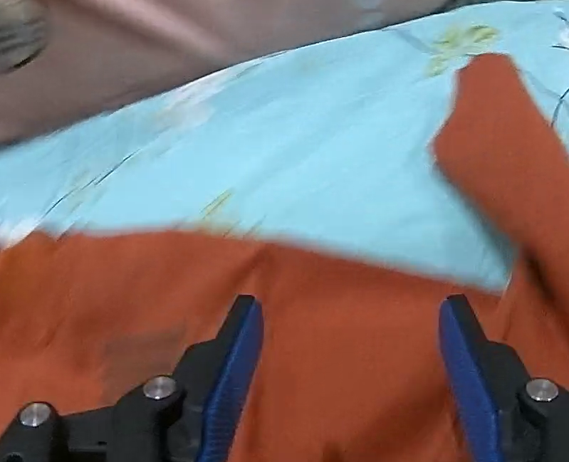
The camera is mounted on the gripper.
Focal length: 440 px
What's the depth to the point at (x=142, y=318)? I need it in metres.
0.242
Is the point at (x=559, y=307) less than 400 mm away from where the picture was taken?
Yes
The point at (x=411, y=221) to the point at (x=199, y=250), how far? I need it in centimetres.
12.5
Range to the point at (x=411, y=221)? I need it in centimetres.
23.3
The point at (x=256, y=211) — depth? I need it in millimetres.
274
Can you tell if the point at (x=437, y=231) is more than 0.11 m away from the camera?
Yes
